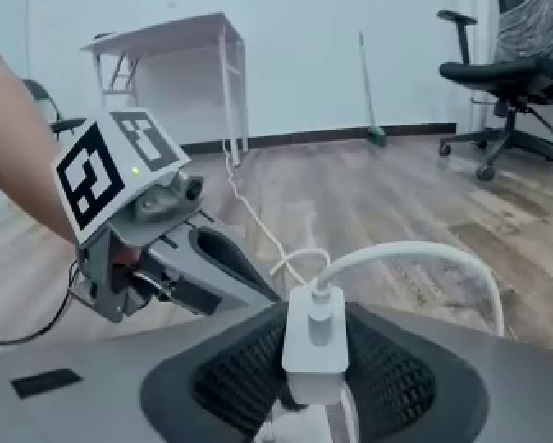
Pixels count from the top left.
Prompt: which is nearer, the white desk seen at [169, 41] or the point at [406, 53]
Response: The white desk seen at [169, 41] is nearer.

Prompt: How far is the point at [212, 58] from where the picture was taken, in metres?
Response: It's roughly 1.45 m from the lens.

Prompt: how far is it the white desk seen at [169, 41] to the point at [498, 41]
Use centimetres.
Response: I get 186 cm.

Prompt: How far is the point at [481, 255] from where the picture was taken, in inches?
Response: Estimated at 17 in.

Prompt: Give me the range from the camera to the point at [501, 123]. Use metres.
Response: Around 1.08 m.

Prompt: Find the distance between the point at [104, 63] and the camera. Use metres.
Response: Approximately 1.47 m.

